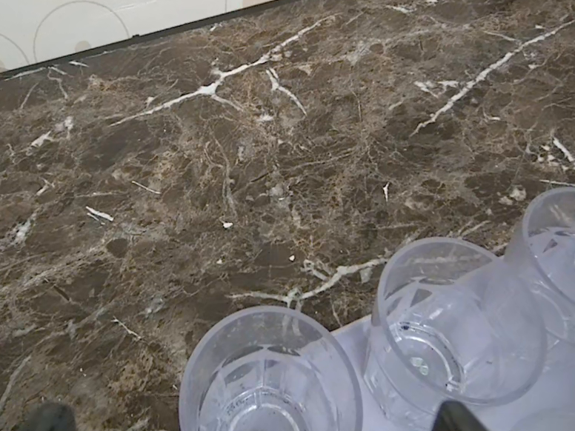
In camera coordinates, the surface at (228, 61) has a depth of 20in.
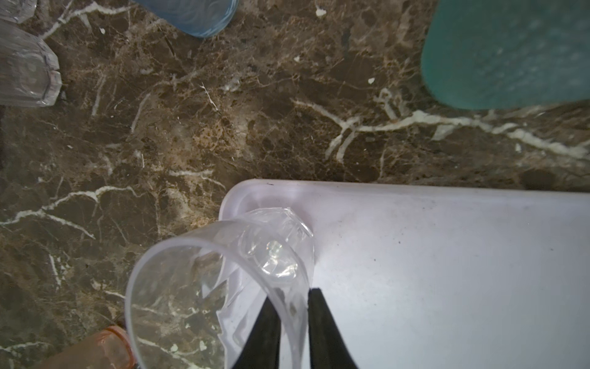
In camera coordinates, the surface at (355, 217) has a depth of 6in.
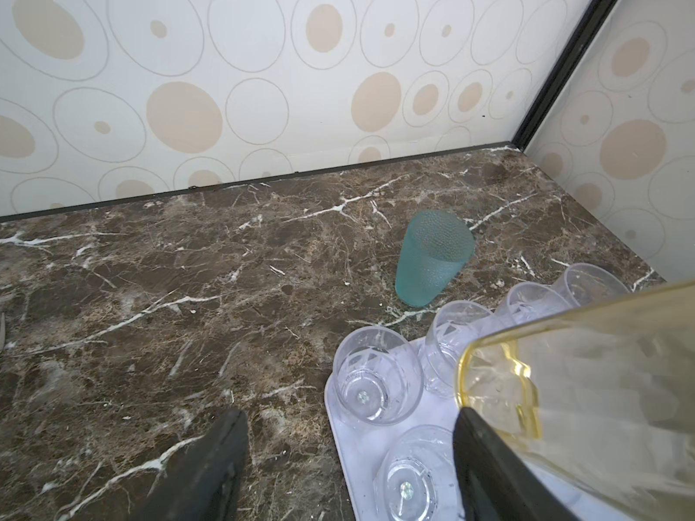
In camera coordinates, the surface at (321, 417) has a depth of 13in.
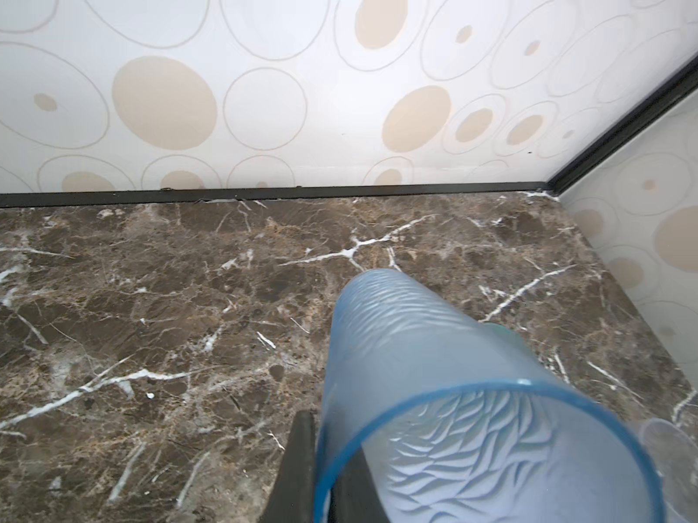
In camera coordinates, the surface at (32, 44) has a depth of 9in.
